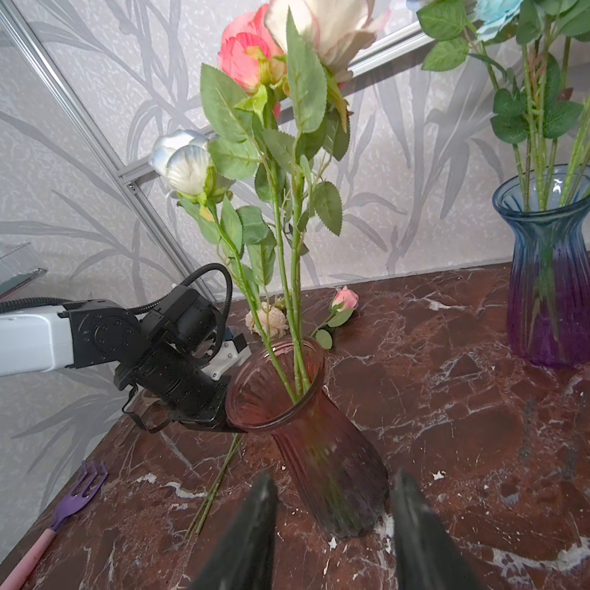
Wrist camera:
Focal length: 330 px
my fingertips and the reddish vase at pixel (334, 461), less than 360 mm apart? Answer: Yes.
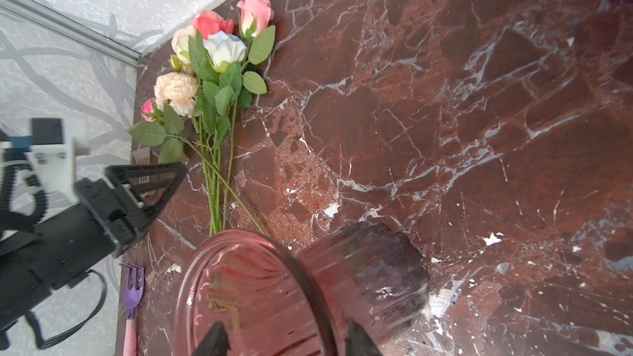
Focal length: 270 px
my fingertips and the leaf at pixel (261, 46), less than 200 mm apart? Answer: No.
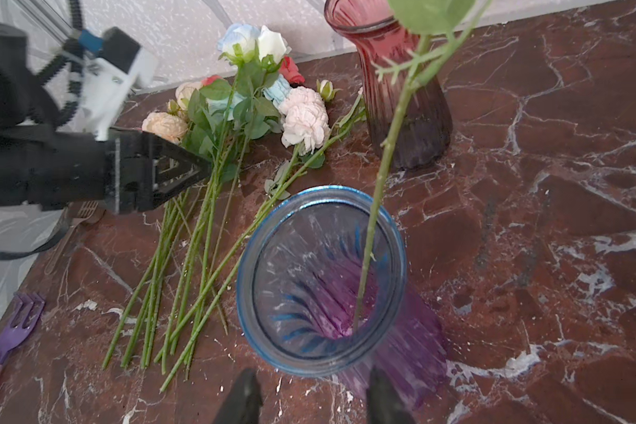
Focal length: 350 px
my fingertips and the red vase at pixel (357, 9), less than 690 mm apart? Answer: Yes.
